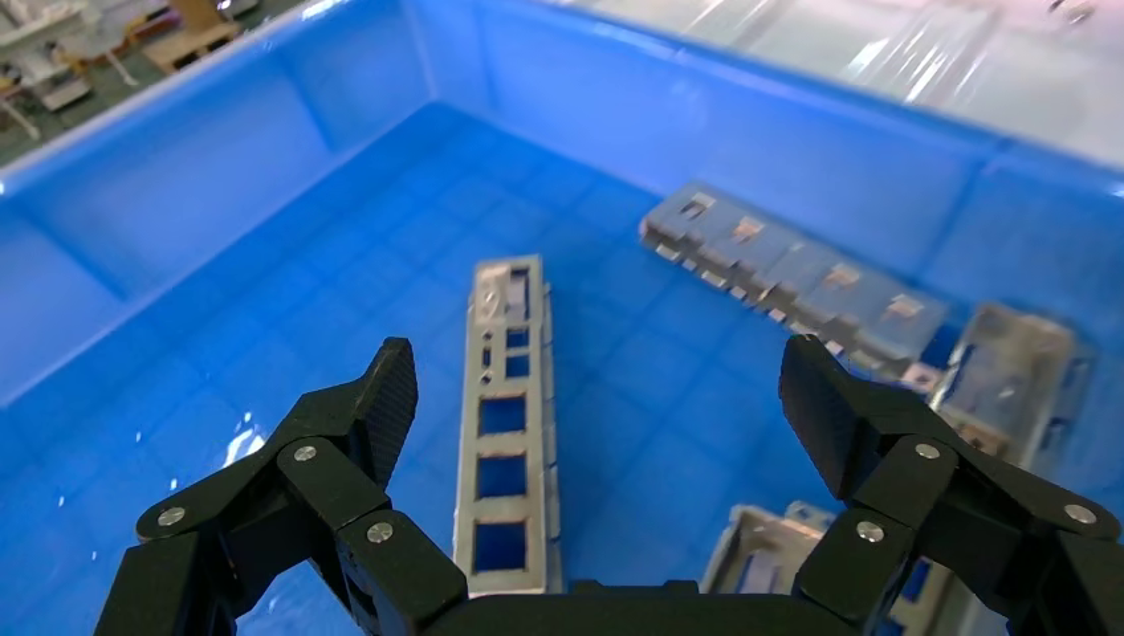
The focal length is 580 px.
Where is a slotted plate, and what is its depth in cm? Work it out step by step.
Position in the image: (795, 276)
Edge pixels: (660, 204), (925, 346)
Size in pixels = sqrt((925 - 660)^2 + (346 - 204)^2) = 301 px
Real size: about 11.8 cm
Distance = focal length * real size / size in pixels = 580 * 11.8 / 301 = 22.7 cm
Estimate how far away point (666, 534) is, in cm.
18.7
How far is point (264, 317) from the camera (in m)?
0.260
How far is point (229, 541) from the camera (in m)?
0.094
